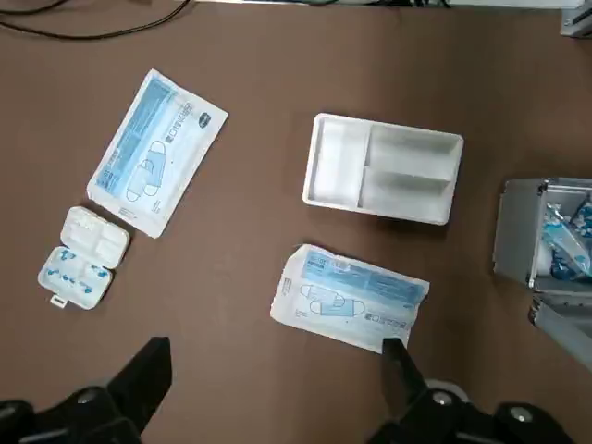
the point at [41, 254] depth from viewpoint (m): 0.628
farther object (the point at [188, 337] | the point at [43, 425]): point at [188, 337]
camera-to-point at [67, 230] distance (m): 0.612
